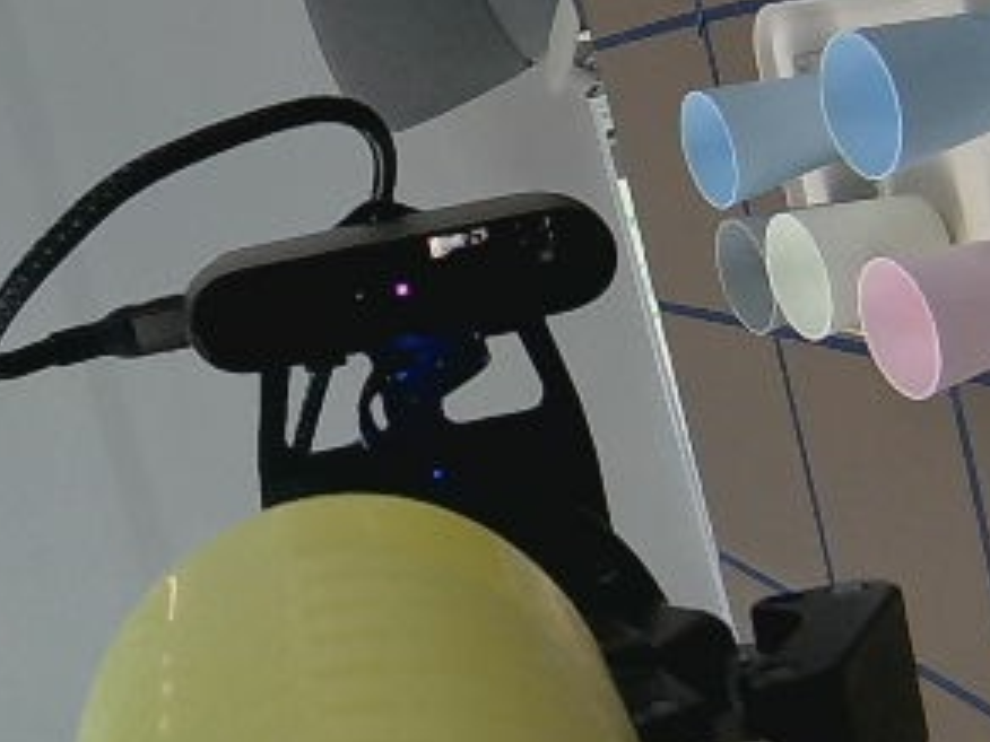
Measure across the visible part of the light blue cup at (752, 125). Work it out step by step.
Actual span ≈ 6.5 cm
Opposite edges: (741, 85), (769, 187)
Apparent span = √((769 − 741)² + (187 − 85)²) = 106 px
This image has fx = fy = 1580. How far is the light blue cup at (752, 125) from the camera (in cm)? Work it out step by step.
Depth = focal length × actual span ÷ apparent span = 1580 × 6.5 ÷ 106 = 96.9 cm
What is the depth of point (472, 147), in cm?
215.3
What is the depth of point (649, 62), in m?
1.28
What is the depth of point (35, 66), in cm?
220.2
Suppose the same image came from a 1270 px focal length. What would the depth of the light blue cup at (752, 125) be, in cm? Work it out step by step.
Depth = focal length × actual span ÷ apparent span = 1270 × 6.5 ÷ 106 = 77.9 cm
